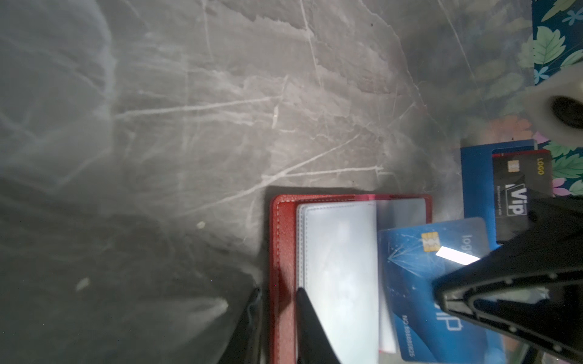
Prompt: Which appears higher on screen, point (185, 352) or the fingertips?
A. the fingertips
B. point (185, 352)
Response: A

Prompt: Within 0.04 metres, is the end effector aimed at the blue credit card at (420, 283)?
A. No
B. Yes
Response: A

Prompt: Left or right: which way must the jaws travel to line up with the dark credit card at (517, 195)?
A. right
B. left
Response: A

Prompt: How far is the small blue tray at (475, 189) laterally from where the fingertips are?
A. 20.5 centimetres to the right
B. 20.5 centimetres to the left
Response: A

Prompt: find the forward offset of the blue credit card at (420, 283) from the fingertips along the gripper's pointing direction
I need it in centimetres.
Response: 2.1 centimetres.

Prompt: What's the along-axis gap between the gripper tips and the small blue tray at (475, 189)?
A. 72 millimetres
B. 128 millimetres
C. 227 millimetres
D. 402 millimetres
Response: B

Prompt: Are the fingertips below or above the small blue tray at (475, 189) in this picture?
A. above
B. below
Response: B

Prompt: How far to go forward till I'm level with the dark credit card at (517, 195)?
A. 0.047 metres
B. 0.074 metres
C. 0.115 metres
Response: C

